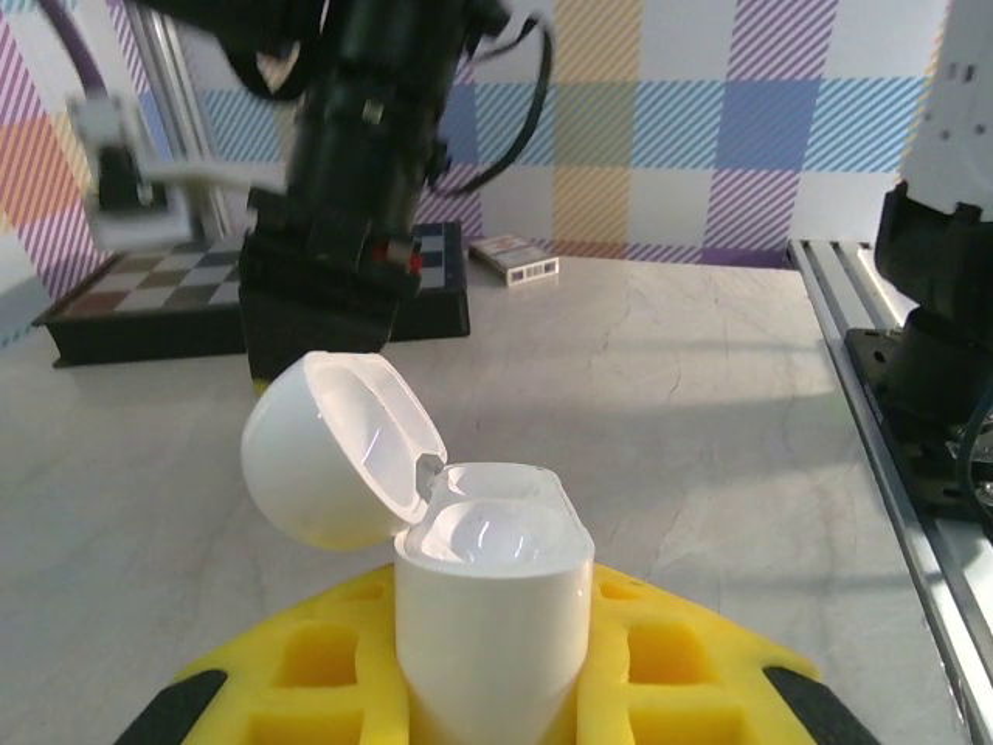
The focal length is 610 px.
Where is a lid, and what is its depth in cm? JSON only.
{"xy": [343, 449], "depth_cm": 5.5}
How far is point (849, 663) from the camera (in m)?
0.26
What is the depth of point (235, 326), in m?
0.51
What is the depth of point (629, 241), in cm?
71.8
